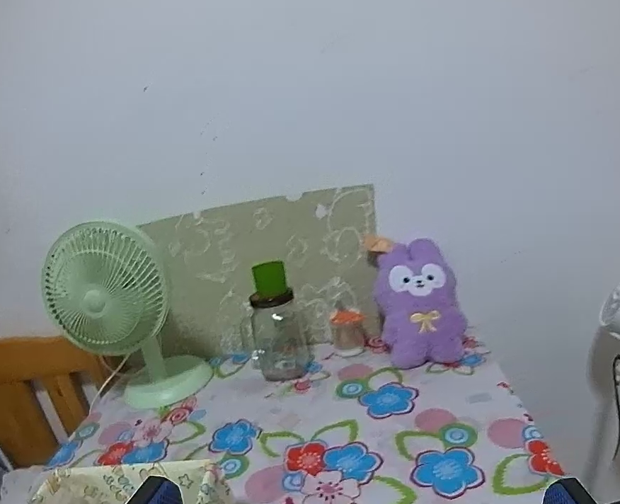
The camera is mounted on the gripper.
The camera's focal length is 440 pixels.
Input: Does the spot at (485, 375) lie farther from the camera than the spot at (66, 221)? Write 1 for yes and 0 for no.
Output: 0
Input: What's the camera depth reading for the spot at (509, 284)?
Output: Approx. 774 millimetres
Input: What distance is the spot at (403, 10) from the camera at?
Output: Approx. 694 millimetres
